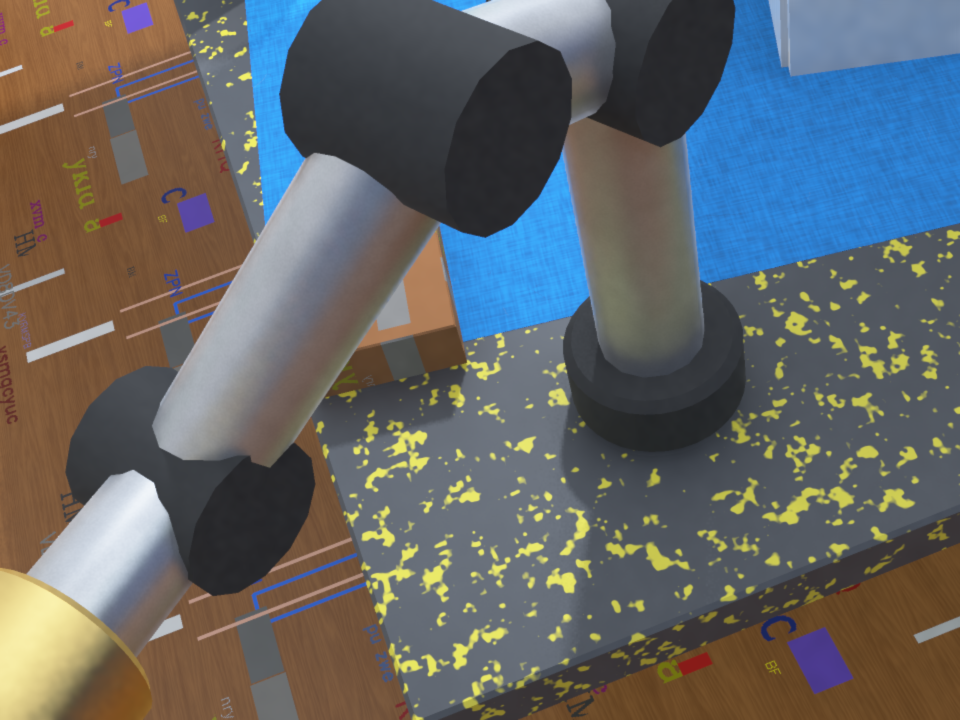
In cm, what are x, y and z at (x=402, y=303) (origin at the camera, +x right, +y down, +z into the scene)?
(-3.4, -2.5, 65.4)

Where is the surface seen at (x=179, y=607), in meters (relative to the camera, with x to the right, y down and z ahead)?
(-0.271, 0.223, 1.334)

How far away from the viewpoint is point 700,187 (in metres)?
0.702

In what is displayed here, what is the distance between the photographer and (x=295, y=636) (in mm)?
1294

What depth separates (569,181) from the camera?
53.3cm

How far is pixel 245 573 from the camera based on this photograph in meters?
0.497

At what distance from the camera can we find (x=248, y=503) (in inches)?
18.96

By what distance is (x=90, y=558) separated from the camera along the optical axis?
0.455 m

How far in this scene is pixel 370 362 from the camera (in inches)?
25.64

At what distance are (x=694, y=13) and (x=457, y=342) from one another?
0.228 meters

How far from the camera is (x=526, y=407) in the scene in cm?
64.3

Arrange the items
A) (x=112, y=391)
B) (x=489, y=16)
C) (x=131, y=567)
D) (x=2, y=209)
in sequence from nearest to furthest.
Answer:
1. (x=489, y=16)
2. (x=131, y=567)
3. (x=112, y=391)
4. (x=2, y=209)

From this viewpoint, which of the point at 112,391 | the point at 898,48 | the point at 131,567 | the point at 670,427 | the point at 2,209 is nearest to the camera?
the point at 131,567

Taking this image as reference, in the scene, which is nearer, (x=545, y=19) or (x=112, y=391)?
(x=545, y=19)

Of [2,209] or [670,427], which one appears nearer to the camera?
[670,427]

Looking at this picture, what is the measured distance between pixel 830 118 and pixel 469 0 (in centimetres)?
21.9

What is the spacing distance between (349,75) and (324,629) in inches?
37.39

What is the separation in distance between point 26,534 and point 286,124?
108.5 centimetres

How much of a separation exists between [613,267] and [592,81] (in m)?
0.114

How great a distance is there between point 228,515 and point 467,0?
0.429 meters

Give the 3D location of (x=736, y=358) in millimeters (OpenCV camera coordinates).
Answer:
(104, -1, 599)

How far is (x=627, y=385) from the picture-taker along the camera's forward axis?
597 millimetres

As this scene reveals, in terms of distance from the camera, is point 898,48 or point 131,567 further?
point 898,48
